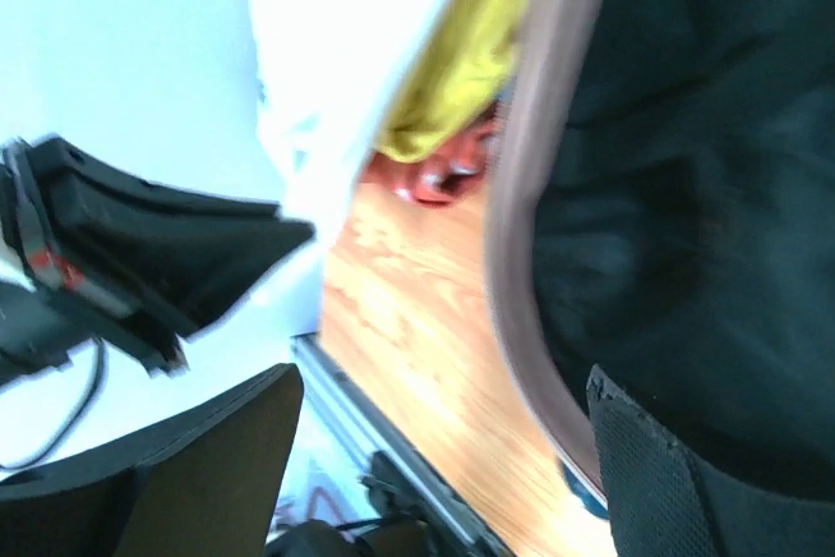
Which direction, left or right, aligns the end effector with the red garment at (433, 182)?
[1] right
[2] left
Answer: [2]
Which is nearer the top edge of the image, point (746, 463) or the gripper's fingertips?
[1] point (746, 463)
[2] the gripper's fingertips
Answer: [2]
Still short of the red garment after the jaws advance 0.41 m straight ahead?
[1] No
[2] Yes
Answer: [1]
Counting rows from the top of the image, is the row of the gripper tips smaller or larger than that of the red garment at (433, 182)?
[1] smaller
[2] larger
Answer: [2]
